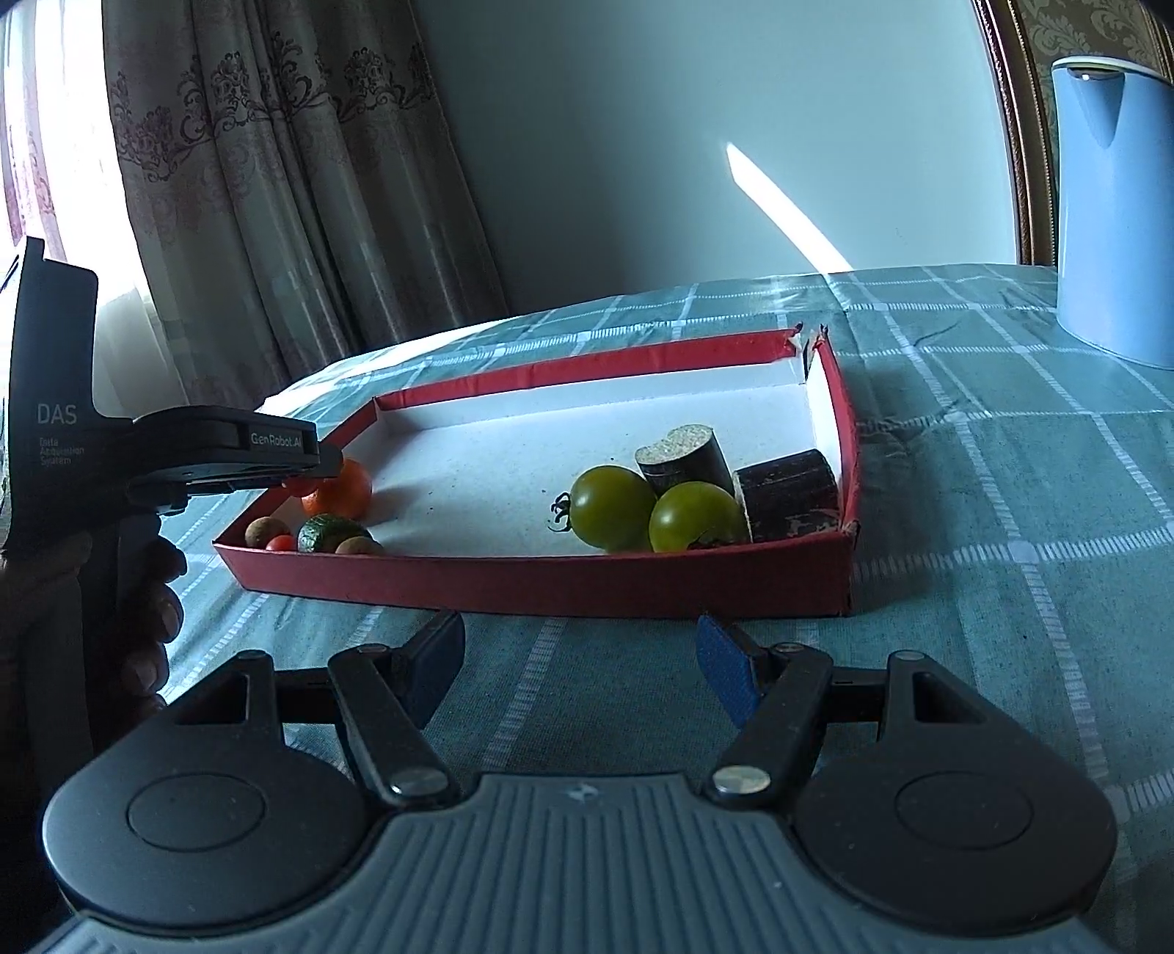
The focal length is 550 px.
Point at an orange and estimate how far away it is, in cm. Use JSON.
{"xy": [344, 494], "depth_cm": 29.2}
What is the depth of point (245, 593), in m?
0.270
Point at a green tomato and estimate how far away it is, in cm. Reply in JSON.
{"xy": [690, 514], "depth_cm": 18.6}
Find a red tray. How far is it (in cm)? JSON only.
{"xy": [503, 432], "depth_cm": 35.1}
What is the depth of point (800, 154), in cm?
83.2
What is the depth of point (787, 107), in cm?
78.7
